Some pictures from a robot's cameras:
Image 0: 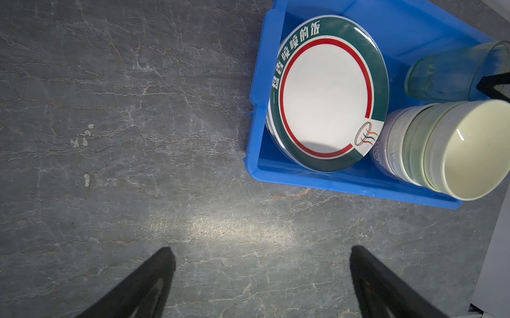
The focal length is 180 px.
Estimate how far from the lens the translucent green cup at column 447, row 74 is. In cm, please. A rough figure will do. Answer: 26 centimeters
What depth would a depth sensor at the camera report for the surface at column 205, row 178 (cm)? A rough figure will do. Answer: 28 centimeters
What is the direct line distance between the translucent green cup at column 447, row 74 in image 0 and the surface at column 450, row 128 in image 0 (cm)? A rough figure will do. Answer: 11 centimeters
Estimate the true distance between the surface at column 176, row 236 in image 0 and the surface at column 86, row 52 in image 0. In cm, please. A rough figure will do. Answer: 26 centimeters
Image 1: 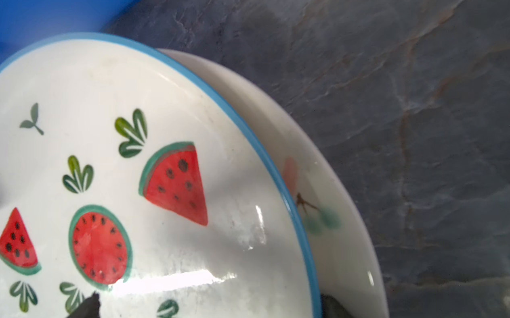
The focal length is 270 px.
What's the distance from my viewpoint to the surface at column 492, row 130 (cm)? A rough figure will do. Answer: 11 centimeters
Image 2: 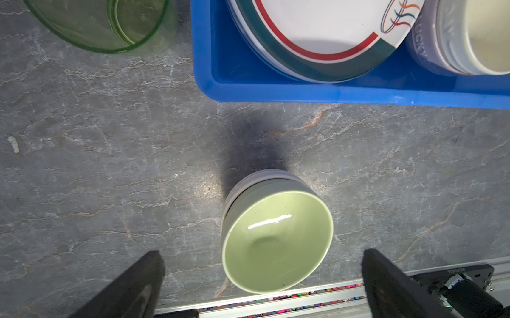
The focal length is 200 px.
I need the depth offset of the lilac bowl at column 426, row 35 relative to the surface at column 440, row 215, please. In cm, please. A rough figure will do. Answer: -17 centimeters
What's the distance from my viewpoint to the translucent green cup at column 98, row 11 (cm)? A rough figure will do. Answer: 19 centimeters
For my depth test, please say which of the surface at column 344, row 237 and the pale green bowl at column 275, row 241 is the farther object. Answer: the surface at column 344, row 237
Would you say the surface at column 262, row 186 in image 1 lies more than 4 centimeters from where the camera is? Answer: yes
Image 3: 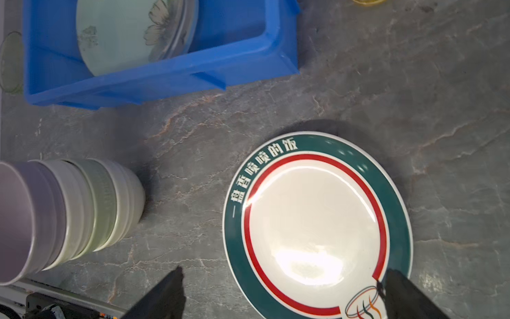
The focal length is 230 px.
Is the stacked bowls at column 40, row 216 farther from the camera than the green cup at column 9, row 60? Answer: no
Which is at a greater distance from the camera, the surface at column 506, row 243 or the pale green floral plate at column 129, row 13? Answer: the pale green floral plate at column 129, row 13
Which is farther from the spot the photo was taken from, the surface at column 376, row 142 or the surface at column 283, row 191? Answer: the surface at column 283, row 191
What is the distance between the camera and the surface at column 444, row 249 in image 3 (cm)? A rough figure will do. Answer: 20 centimeters
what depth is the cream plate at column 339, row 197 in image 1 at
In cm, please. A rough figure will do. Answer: 9 centimeters
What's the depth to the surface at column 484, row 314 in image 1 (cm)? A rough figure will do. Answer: 11 centimeters
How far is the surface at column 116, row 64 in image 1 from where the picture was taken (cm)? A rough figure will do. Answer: 10 centimeters
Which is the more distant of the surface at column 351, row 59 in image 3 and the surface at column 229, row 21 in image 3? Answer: the surface at column 229, row 21 in image 3
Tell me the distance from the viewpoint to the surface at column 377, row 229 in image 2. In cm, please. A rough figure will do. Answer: 34 centimeters
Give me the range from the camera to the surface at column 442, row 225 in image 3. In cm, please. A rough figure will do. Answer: 20 centimeters
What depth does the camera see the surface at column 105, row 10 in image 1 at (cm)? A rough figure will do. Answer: 16 centimeters
